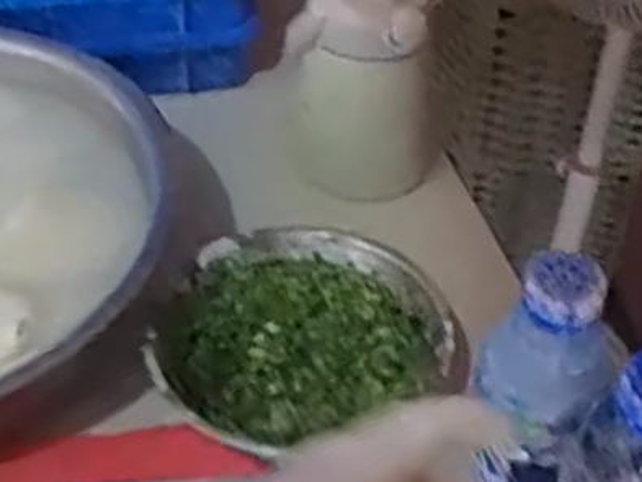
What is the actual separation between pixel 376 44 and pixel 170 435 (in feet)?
1.03

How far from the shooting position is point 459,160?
5.088ft

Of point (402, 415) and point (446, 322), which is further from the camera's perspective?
point (446, 322)

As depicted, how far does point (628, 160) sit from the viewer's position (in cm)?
161.4

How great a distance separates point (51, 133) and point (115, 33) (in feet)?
0.50

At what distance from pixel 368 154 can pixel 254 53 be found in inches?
6.10

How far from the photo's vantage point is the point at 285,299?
0.75 metres

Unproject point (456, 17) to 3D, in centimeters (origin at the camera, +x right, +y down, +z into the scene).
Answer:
(18.0, -29.7, 148.0)

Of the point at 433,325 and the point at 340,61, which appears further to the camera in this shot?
the point at 340,61

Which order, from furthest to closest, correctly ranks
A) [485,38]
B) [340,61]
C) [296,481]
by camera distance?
[485,38]
[340,61]
[296,481]

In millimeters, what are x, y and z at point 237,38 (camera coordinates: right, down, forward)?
(-70, -171, 957)

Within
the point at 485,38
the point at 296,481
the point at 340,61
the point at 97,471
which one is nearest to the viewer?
the point at 296,481

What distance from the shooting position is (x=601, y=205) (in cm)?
170.1

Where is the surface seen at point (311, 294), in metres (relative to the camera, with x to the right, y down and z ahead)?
(-0.006, 0.036, 0.757)

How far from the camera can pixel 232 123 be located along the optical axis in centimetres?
100.0

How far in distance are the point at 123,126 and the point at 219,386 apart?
7.80 inches

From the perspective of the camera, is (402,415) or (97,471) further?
(97,471)

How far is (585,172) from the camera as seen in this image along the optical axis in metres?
1.36

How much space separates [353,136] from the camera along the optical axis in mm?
893

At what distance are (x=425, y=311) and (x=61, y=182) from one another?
0.875 feet

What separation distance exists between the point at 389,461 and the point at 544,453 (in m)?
0.16

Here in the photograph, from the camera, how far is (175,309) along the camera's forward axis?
2.442 feet

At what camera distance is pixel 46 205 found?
758 mm
